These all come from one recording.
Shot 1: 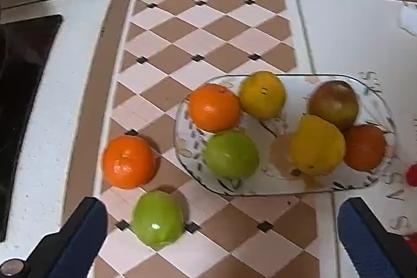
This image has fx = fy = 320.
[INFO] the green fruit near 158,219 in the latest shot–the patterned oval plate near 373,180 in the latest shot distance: 24.6cm
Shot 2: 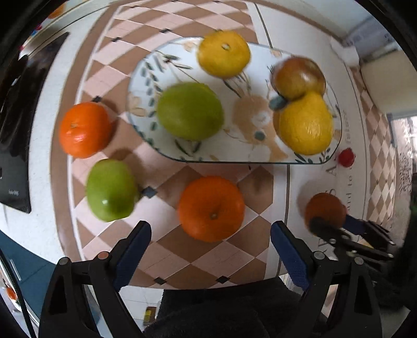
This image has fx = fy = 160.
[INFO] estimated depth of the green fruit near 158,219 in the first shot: 30.9cm
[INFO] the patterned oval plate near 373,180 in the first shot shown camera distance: 34.2cm
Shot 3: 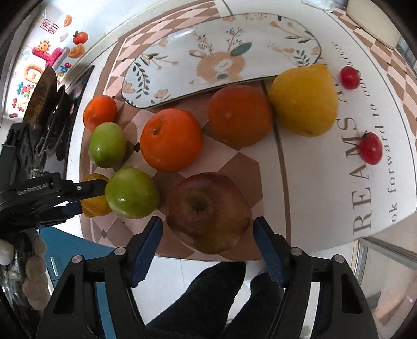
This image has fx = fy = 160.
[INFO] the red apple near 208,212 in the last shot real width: 5.3cm
